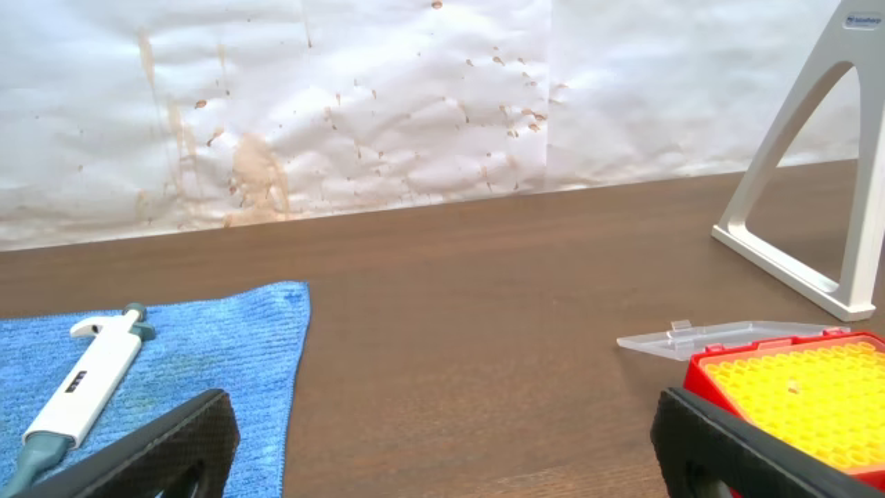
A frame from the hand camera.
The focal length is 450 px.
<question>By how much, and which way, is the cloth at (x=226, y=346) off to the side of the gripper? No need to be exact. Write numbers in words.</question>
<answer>one hundred eighty-six millimetres left</answer>
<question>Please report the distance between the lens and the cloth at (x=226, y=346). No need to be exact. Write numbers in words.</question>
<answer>three hundred seventy-two millimetres</answer>
